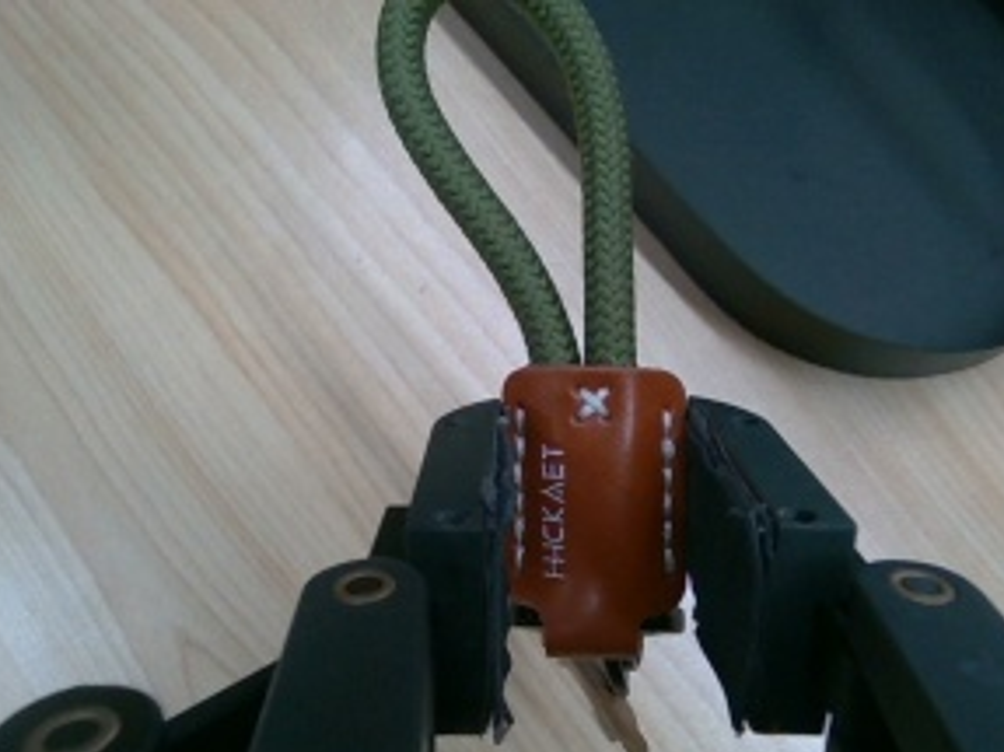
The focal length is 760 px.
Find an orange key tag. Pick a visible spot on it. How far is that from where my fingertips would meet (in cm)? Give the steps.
Where the fingertips would meet: at (590, 463), depth ≈ 11.2 cm
Orange key tag: at (596, 557), depth ≈ 9.8 cm
Ahead = object depth − fingertip depth = 9.8 − 11.2 = -1.4 cm
Right of the fingertips ≈ 0.0 cm
Down from the fingertips ≈ 1.1 cm
Straight-line distance = √(ahead² + right² + down²) = √((-1.4)² + 0.0² + 1.1²) = 1.8 cm
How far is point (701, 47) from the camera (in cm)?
25.7
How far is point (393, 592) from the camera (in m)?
0.070
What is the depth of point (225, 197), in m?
0.242
